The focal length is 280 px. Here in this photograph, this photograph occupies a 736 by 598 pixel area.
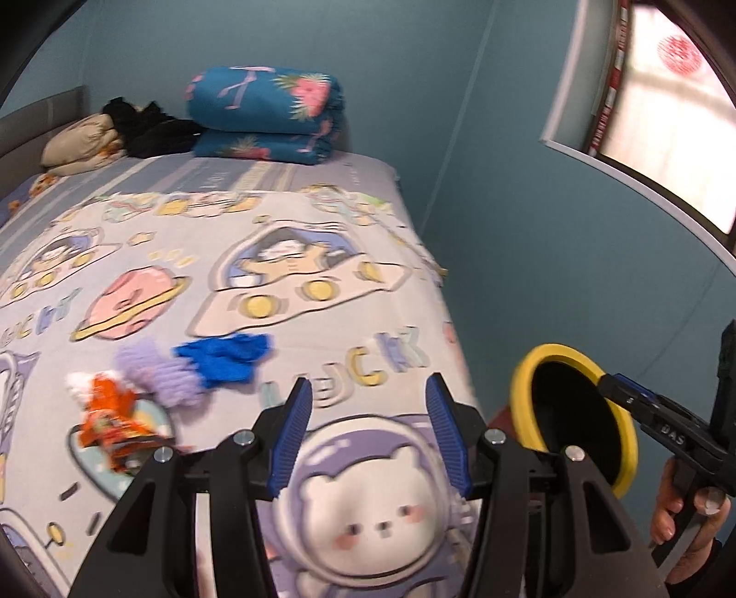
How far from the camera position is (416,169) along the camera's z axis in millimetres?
1483

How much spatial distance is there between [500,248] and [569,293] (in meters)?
0.378

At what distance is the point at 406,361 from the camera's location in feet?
1.141

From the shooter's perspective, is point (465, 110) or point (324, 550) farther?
point (465, 110)

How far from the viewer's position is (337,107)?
1119 millimetres

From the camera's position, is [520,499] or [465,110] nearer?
[520,499]

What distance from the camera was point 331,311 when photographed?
367 millimetres

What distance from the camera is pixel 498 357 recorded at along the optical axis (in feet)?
2.789

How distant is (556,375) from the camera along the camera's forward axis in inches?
15.43

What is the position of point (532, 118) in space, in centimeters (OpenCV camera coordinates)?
(57.6, -67.8, 69.0)

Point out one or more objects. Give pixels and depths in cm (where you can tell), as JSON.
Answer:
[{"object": "window", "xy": [663, 115]}, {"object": "beige pillow", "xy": [78, 143]}, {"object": "orange crumpled wrapper", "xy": [113, 426]}, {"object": "yellow-rimmed black bin", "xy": [575, 414], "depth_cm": 38.6}, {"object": "folded blue flamingo quilt", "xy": [267, 115], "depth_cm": 82.4}]

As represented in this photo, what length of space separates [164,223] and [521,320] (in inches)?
37.96

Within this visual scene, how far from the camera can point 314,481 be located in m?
0.206

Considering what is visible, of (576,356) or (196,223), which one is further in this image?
(196,223)

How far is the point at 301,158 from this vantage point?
0.993 m

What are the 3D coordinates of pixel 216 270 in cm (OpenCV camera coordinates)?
(-23.2, -6.4, 38.6)

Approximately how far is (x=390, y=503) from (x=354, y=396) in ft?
0.384

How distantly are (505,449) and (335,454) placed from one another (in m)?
0.198
